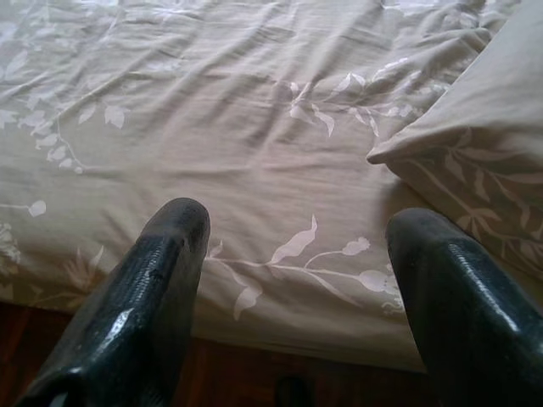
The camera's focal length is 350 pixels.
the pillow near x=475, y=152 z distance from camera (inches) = 12
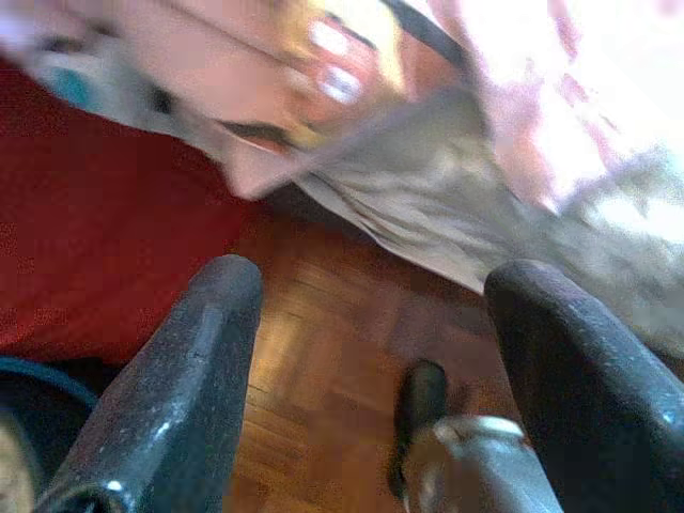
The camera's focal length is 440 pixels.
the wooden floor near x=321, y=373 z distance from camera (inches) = 26
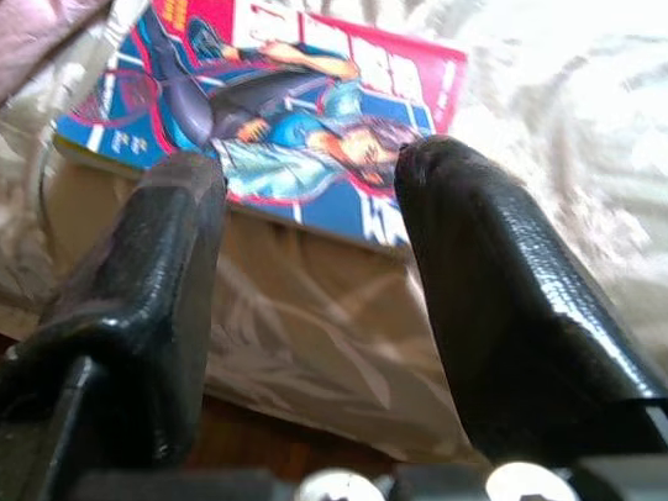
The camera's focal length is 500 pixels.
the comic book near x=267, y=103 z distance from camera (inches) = 11
